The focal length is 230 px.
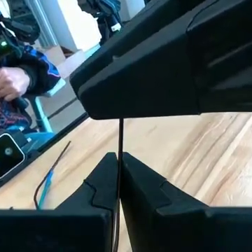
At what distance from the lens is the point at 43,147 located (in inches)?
12.60

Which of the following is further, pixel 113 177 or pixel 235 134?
pixel 235 134

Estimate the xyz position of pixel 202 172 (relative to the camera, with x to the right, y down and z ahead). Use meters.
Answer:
(0.063, 0.039, 0.195)

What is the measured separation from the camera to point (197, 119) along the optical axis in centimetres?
25.4

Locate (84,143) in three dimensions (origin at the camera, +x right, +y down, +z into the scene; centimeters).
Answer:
(-5.4, 2.3, 29.1)

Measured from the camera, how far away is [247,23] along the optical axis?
67 millimetres

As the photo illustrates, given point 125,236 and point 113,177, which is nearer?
point 113,177

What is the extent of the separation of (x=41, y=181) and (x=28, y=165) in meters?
0.050

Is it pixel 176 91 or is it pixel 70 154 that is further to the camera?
pixel 70 154

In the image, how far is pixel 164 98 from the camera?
7.9cm

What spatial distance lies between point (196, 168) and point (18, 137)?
0.223 metres

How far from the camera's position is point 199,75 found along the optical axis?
0.245ft

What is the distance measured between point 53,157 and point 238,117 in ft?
0.718

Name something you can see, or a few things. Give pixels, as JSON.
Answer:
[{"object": "ziptie", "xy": [121, 150]}]

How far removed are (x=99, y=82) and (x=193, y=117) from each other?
0.198 metres

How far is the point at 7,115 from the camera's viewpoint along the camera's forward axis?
32.34 inches

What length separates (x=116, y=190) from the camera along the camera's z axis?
7.1 centimetres

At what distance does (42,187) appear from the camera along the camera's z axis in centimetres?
24.8
